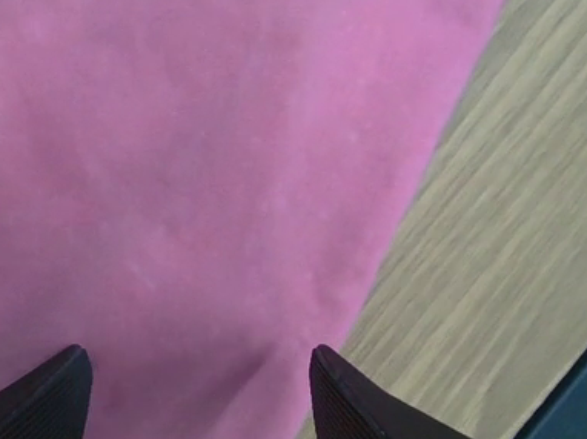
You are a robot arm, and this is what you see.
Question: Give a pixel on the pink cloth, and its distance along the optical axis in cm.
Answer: <186, 137>, 14.6 cm

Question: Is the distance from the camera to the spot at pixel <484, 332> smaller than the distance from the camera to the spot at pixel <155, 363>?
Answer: No

